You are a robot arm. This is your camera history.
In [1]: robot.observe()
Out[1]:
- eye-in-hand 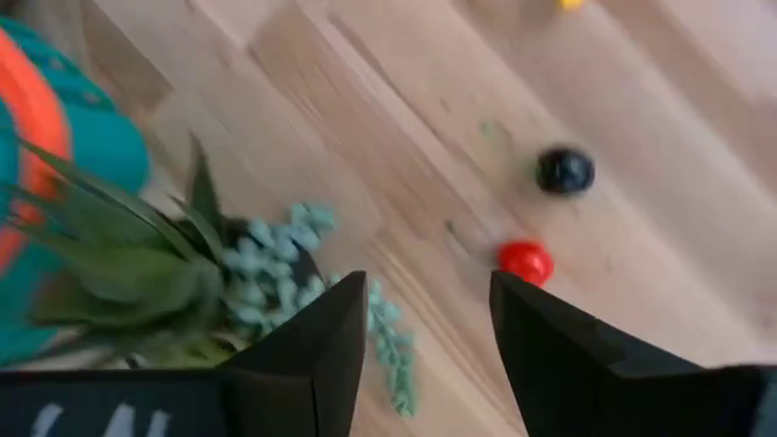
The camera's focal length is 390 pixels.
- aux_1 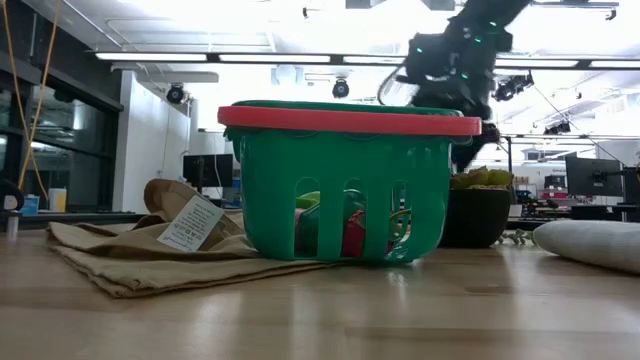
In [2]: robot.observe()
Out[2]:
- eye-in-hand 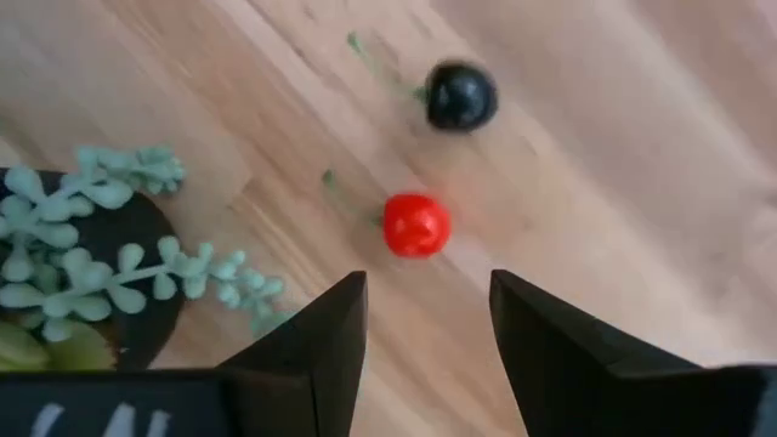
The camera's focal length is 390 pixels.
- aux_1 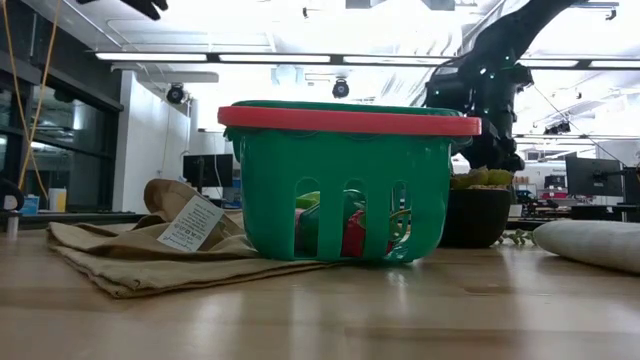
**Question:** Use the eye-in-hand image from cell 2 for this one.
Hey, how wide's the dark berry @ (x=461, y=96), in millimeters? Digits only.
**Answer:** 24

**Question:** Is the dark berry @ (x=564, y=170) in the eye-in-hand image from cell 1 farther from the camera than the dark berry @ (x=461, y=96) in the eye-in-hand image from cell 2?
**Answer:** yes

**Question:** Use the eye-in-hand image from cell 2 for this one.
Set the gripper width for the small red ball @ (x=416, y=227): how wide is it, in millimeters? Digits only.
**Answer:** 25

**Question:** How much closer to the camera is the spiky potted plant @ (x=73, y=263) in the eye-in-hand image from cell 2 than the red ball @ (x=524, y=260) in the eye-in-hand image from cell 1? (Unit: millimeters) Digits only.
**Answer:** 66

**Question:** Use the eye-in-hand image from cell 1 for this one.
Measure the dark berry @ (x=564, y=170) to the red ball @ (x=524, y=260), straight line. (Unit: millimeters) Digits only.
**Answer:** 45

